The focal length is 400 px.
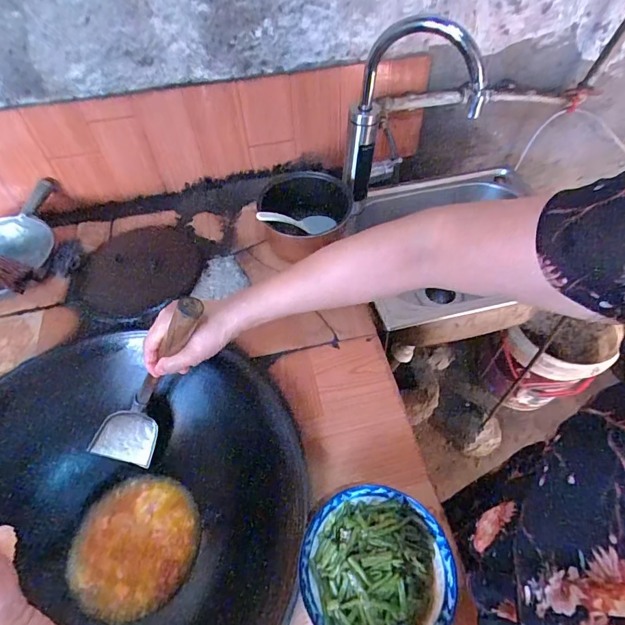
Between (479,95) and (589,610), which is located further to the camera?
(479,95)

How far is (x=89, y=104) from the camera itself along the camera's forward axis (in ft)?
2.40

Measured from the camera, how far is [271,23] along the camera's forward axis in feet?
2.29

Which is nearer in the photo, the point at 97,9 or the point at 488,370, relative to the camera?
the point at 97,9

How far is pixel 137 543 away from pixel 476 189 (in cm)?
95.8

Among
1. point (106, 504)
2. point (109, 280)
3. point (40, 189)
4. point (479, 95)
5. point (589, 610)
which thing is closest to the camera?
point (589, 610)

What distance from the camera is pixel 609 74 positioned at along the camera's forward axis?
0.89 meters

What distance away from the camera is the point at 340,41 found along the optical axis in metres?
0.76

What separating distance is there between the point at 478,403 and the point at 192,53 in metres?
1.25

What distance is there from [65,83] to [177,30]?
0.22 m

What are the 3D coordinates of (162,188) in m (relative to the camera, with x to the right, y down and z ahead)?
(-0.325, -0.268, 0.866)

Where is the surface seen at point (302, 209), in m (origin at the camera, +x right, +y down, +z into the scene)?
(-0.021, -0.214, 0.831)

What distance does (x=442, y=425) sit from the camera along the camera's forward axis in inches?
51.91

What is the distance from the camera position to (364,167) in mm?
777

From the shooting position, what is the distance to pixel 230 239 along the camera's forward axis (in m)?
0.82

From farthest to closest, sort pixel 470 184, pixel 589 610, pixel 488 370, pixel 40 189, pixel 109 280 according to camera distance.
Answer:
pixel 488 370 → pixel 470 184 → pixel 40 189 → pixel 109 280 → pixel 589 610

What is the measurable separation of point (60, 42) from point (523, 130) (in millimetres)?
959

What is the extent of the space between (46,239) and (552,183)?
1.24 meters

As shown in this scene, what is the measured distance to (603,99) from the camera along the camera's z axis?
938 millimetres

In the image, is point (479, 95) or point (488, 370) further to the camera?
point (488, 370)

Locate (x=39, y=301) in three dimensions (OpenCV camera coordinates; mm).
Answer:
(-497, -19, 729)

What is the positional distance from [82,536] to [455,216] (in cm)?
69.4

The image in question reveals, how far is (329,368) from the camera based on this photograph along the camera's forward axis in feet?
2.14
